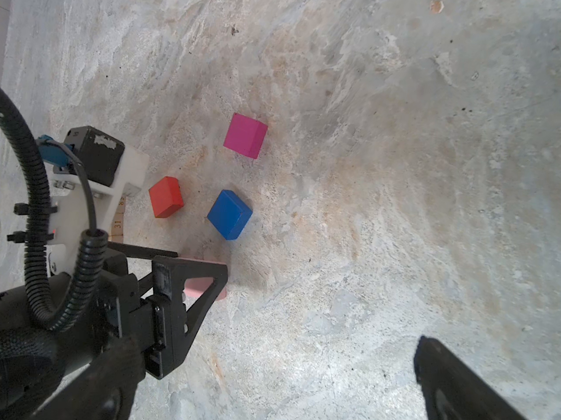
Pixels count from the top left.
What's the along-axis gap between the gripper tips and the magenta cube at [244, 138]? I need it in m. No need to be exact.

0.18

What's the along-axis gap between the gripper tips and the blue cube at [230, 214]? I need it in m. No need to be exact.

0.15

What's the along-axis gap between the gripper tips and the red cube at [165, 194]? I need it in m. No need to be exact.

0.20

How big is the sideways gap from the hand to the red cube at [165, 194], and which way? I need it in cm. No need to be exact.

left: 11

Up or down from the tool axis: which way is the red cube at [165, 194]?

down

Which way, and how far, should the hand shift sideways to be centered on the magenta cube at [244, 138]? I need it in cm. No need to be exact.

left: 2

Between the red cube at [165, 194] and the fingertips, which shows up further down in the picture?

the fingertips

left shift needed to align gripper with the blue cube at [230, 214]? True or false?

true

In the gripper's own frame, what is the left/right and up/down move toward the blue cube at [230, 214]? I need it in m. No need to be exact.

left: 0.04 and down: 0.05

